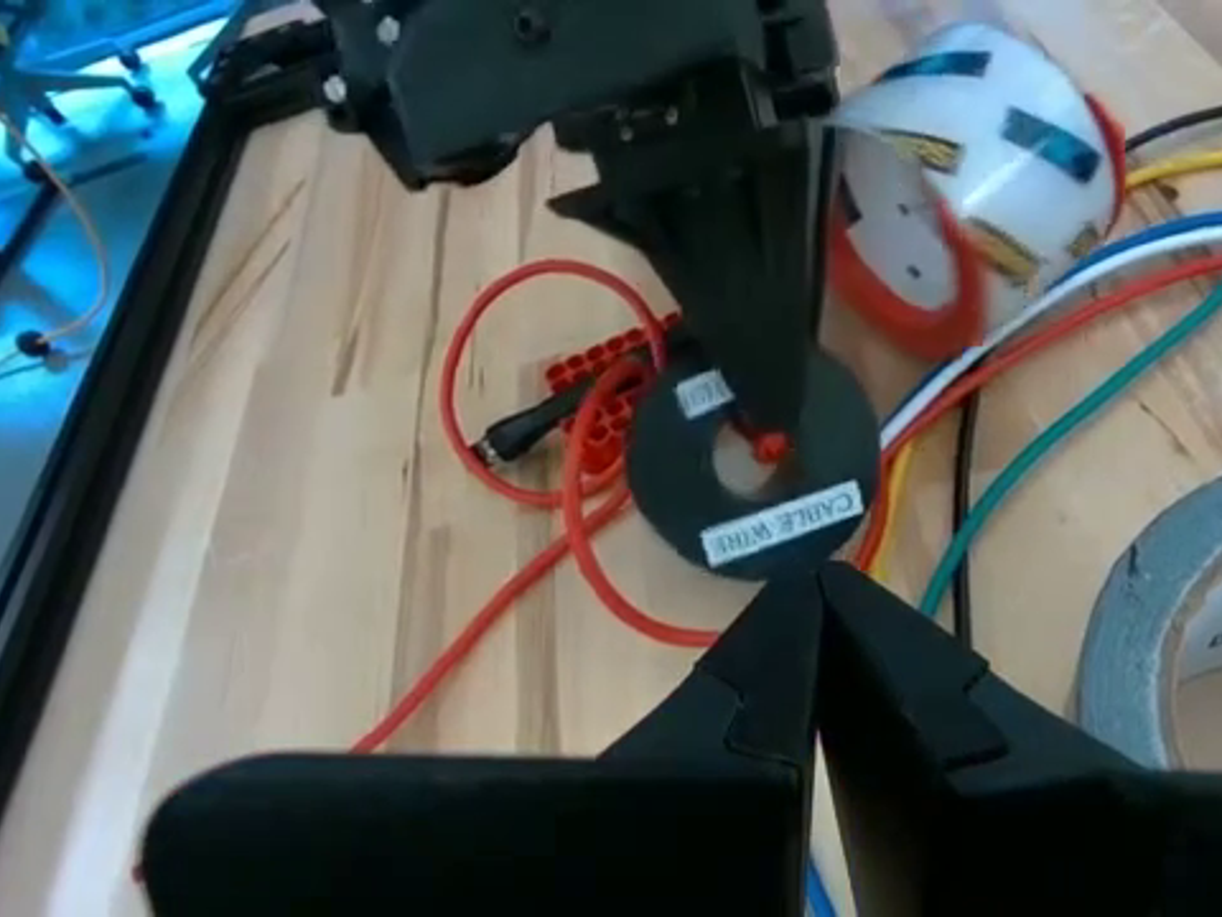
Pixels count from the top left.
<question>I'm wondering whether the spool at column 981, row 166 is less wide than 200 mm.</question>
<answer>yes</answer>
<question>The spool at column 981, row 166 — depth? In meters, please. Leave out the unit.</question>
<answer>0.219</answer>
